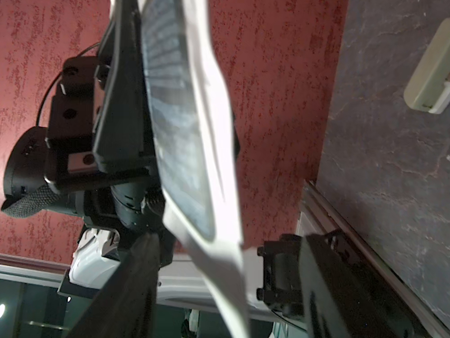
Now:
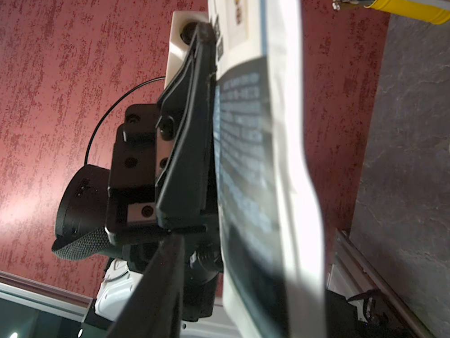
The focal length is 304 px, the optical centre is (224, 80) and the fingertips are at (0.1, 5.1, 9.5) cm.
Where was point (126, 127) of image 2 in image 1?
[64, 80]
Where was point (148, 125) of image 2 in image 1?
[86, 77]
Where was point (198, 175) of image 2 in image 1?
[132, 117]
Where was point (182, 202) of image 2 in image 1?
[119, 144]
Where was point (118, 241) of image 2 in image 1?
[61, 189]
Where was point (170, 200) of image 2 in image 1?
[106, 143]
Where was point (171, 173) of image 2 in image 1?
[104, 116]
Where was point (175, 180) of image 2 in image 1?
[109, 123]
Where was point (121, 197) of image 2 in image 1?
[61, 147]
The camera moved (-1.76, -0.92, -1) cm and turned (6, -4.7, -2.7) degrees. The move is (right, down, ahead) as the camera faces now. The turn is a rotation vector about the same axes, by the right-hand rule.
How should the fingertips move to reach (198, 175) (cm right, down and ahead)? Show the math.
Same point in image 1: (132, 117)
Lens distortion: small
Without the rotation = (132, 117) rotated by (-6, 4.7, 2.7) degrees = (155, 145)
Parallax in x = 155 - 198 = -43 px
Pixels from centre = 155 - 224 = -69 px
Depth = (focal length * move right - pixels from centre * move ahead) / parallax = (304 * (-1.76) - (-69) * (-1)) / (-43) = (-535.04 - 69) / (-43) = -604.04 / (-43) = 14.0 cm
Right of the camera: about -1.2 cm
Down from the camera: about 4.1 cm
Offset = (right, down, depth) - fingertips = (-1.2, 4.1, 14.0) - (0.1, 5.1, 9.5) = (-1.3, -1.0, 4.5) cm
Would closing now pinch that exact spot? no
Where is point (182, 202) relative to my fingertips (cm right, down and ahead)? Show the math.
Same point in image 1: (119, 144)
Lens distortion: small
Without the rotation = (119, 144) rotated by (-6, 4.7, 2.7) degrees = (140, 172)
Parallax in x = 140 - 182 = -42 px
Pixels from centre = 140 - 224 = -84 px
Depth = (focal length * move right - pixels from centre * move ahead) / parallax = (304 * (-1.76) - (-84) * (-1)) / (-42) = (-535.04 - 84) / (-42) = -619.04 / (-42) = 14.7 cm
Right of the camera: about -2.0 cm
Down from the camera: about 5.5 cm
Offset = (right, down, depth) - fingertips = (-2.0, 5.5, 14.7) - (0.1, 5.1, 9.5) = (-2.1, 0.4, 5.2) cm
Would closing now pinch that exact spot? no
